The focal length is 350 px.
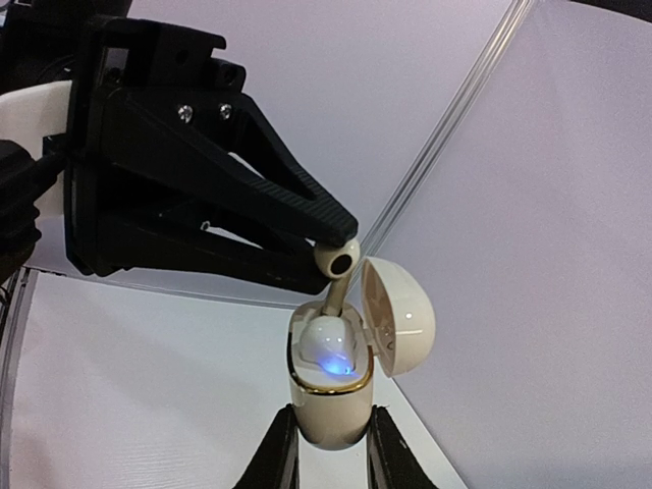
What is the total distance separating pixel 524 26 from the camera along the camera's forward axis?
60.0 centimetres

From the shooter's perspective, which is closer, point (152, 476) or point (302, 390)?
point (302, 390)

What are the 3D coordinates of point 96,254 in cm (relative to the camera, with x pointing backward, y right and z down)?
(-10.4, -8.1, 0.4)

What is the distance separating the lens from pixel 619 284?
1.366 ft

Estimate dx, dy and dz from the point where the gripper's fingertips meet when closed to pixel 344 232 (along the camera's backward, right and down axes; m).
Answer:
(-0.004, 0.004, -0.056)

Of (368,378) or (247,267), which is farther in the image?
(247,267)

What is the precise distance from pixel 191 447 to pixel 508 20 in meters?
1.008

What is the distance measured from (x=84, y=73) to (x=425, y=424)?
0.756 m

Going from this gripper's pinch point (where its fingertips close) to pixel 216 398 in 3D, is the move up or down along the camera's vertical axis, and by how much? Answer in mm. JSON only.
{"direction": "down", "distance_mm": 177}

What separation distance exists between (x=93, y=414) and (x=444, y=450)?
0.621 m

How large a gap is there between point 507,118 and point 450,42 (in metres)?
0.200

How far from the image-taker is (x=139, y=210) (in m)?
0.102

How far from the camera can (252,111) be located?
0.400 ft

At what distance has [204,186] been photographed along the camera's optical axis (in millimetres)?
88

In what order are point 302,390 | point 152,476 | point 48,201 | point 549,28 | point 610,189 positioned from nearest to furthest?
point 302,390 < point 48,201 < point 152,476 < point 610,189 < point 549,28

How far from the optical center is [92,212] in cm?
9.6

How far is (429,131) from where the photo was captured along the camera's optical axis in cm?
73.5

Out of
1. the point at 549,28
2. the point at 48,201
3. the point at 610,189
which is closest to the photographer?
the point at 48,201

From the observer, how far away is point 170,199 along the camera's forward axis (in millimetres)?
111

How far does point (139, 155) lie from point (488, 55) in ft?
2.664

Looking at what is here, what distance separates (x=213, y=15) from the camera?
1.364 ft

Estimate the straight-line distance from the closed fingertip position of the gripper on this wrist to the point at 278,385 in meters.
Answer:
0.500

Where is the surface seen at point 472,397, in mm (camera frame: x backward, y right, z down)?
(-578, 275, 293)

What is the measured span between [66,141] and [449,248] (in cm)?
68.8

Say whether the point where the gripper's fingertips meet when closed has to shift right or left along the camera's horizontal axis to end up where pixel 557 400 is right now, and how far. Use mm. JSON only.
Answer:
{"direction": "right", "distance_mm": 385}

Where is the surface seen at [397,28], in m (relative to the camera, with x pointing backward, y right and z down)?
(-0.550, 0.130, -0.398)

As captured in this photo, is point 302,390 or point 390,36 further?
point 390,36
